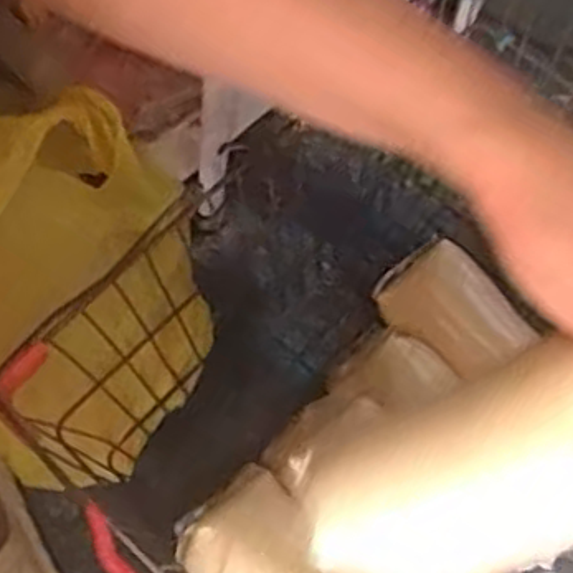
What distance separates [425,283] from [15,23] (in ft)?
1.06

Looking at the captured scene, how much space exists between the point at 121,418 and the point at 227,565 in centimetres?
15.6

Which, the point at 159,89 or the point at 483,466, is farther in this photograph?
the point at 159,89

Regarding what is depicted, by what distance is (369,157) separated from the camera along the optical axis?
805 mm

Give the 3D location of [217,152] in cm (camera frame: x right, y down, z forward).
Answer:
(-4.6, -8.7, 63.6)

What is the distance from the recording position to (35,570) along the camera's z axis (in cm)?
60.6

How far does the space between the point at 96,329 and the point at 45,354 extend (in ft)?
0.12

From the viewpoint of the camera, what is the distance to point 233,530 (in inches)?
19.52

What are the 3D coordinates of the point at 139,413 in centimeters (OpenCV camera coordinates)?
(-9.8, 8.5, 63.8)

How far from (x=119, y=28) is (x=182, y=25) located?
0.02 metres

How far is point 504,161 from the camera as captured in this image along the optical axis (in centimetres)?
28.2

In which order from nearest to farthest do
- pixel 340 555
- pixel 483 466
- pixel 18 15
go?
pixel 483 466 → pixel 340 555 → pixel 18 15

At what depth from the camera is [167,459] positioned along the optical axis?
0.73 m

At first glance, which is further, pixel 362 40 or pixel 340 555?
pixel 340 555

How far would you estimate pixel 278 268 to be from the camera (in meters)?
0.77

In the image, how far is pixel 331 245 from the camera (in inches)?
30.62

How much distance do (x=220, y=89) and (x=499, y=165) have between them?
0.34 m

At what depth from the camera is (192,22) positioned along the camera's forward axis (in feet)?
1.00

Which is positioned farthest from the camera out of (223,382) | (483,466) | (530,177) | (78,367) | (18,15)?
(223,382)

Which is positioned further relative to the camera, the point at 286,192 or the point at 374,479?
the point at 286,192

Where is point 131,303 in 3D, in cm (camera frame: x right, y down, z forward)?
(-8.9, 0.9, 54.7)

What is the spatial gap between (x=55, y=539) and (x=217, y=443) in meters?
0.14

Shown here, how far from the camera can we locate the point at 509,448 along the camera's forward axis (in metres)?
0.32
